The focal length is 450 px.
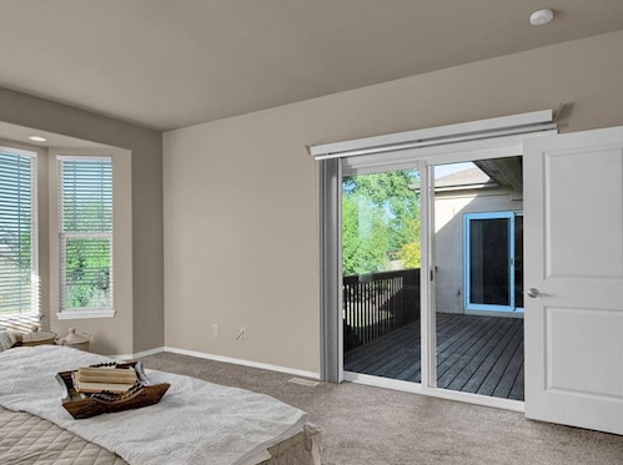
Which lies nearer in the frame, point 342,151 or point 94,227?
point 342,151

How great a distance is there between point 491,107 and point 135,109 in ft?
10.9

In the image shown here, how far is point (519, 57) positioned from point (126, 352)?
4705 millimetres

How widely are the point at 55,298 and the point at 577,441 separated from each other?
4.89 m

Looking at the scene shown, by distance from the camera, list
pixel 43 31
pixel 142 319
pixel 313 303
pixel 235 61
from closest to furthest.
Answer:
pixel 43 31
pixel 235 61
pixel 313 303
pixel 142 319

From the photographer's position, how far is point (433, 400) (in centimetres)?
358

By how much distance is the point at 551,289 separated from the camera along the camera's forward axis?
3.17 meters

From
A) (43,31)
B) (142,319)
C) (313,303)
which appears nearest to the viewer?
(43,31)

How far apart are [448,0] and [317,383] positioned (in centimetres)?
312

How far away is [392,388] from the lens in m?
3.89

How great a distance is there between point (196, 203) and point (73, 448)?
4.11m

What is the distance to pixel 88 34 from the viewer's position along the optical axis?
9.70 ft

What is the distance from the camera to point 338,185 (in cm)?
419

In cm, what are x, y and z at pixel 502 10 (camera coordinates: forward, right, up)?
(288, 116, 135)

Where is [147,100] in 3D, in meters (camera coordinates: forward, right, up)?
(4.28, -1.57, 1.26)

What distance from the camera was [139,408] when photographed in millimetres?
1476

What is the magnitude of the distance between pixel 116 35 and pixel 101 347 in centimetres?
338

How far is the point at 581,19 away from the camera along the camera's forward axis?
3016 mm

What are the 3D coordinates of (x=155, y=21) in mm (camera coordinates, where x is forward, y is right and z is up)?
(2845, -989, 1328)

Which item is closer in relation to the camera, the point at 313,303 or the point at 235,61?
the point at 235,61

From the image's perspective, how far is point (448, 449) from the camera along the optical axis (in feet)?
8.78

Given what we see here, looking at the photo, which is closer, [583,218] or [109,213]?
[583,218]

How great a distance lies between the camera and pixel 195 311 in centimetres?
510
